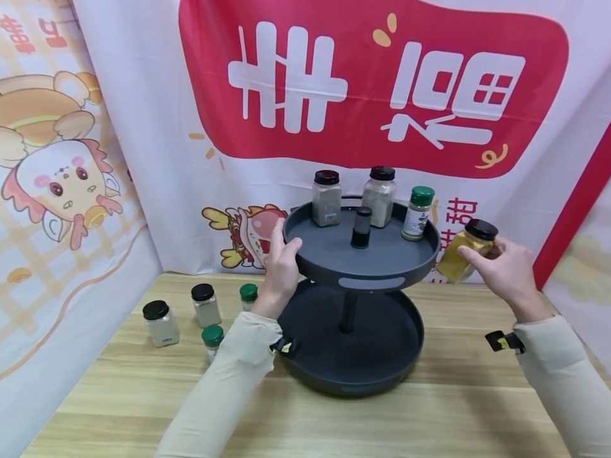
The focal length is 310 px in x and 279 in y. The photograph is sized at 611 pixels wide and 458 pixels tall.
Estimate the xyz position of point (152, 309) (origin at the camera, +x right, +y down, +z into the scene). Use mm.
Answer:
(-292, 171, 611)

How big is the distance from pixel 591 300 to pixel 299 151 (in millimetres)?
734

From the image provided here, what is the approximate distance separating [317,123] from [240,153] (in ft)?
0.57

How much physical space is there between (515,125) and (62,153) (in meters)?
0.82

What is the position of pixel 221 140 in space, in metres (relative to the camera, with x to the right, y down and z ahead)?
(-0.168, -0.198, 0.631)

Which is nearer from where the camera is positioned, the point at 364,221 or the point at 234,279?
the point at 364,221

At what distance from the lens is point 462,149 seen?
60.4cm

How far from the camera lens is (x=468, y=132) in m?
0.58

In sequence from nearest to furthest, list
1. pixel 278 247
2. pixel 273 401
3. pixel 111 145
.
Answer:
pixel 278 247
pixel 273 401
pixel 111 145

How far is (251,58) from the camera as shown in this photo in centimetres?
54.5

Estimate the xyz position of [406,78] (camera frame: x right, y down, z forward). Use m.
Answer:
(0.184, -0.306, 0.545)

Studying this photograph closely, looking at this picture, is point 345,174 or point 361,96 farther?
point 345,174

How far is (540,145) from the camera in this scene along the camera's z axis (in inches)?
22.09

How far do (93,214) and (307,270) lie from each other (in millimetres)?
448

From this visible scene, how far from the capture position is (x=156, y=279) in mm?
844

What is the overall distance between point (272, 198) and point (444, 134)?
0.40m

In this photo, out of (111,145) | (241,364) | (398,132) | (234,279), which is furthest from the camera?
(234,279)

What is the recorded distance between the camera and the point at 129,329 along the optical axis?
69.0cm

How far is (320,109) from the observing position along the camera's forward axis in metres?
0.58

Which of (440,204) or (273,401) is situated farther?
(440,204)

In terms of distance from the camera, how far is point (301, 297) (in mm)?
729

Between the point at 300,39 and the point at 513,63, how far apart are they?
375mm

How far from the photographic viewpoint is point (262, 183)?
69.3cm
